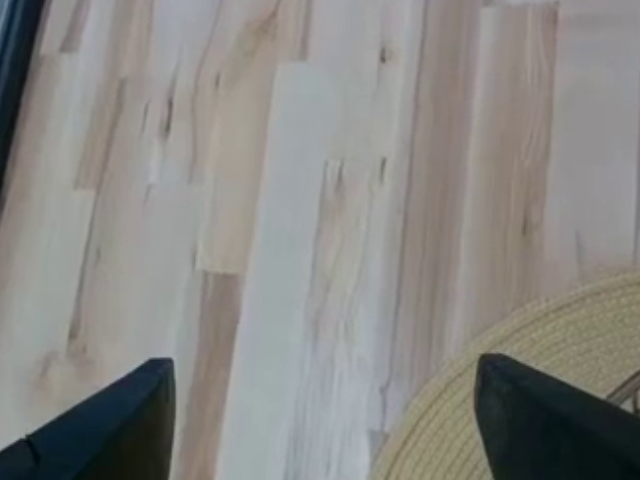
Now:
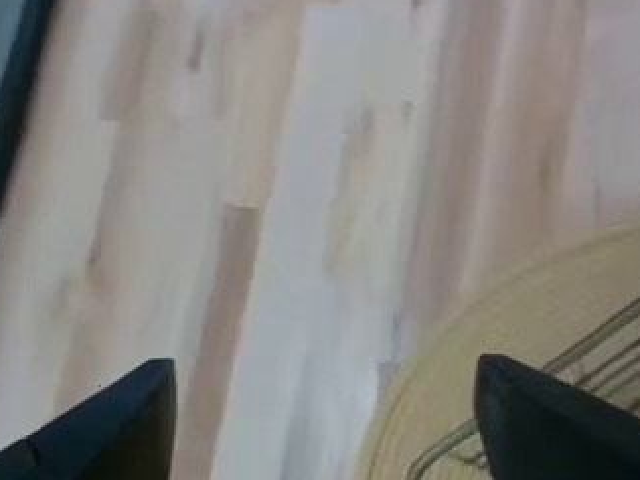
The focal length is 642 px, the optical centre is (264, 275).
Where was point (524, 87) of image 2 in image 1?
[499, 141]
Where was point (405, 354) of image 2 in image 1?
[395, 422]
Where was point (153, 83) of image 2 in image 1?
[126, 150]
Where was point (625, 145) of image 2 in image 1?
[605, 196]
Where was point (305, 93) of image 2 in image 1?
[278, 155]
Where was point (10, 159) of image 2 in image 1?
out of view
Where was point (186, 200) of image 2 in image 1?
[165, 268]
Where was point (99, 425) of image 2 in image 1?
on the gripper
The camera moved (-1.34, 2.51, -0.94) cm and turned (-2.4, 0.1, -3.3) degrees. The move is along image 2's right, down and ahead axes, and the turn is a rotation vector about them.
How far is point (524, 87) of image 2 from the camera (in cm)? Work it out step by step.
Same point in image 1: (499, 141)
Lens distortion: small
Without the rotation = (499, 141) rotated by (2.4, -0.1, 3.3) degrees = (508, 127)
Shift in y = 127 − 87 = 40 px
Pixels from centre = 127 − 275 = -148 px
Depth = (focal length × move down − pixels from centre × move ahead) / shift = (642 × 2.51 − (-148) × (-0.94)) / 40 = (1611.42 − 139.12) / 40 = 1472.3 / 40 = 36.8 cm
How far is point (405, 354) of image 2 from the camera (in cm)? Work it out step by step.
Same point in image 1: (395, 422)
Lens distortion: small
Without the rotation = (395, 422) rotated by (2.4, -0.1, 3.3) degrees = (385, 401)
Shift in y = 401 − 354 = 47 px
Pixels from centre = 401 − 275 = 126 px
Depth = (focal length × move down − pixels from centre × move ahead) / shift = (642 × 2.51 − 126 × (-0.94)) / 47 = (1611.42 − (-118.44)) / 47 = 1729.86 / 47 = 36.8 cm
